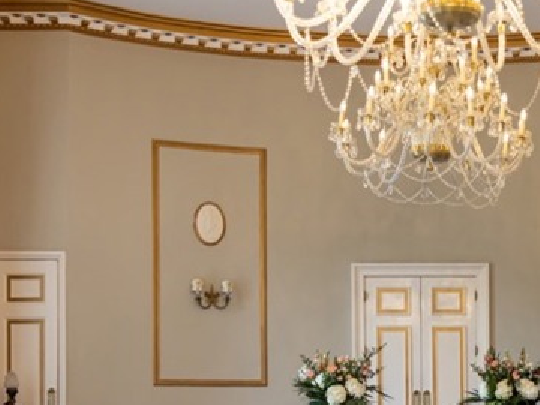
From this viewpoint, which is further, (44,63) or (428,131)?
(44,63)

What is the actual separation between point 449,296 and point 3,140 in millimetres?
4179

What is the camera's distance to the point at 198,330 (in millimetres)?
11548

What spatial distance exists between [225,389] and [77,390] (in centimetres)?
131

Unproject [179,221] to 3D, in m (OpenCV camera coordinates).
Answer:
(-0.81, 0.17, 11.64)

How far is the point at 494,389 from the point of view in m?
9.92

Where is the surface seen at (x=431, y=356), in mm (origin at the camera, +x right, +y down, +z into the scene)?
(1497, 1432, 11757)

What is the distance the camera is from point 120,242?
1142cm

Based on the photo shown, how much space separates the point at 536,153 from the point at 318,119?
206 centimetres

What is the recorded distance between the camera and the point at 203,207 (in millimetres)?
11725

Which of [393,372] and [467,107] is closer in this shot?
[467,107]

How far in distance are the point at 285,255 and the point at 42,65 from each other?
2.70m

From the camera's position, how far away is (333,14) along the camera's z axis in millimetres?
6964

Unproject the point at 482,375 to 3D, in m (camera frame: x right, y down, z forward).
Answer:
(1.70, 1.39, 10.11)

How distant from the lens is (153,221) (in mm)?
11548

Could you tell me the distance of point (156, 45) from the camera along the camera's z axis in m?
11.8

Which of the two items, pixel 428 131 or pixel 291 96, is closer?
pixel 428 131

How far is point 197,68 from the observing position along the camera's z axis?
39.0ft

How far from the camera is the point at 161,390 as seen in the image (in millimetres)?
11384

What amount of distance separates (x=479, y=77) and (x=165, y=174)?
4.45 meters

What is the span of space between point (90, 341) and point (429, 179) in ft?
11.2
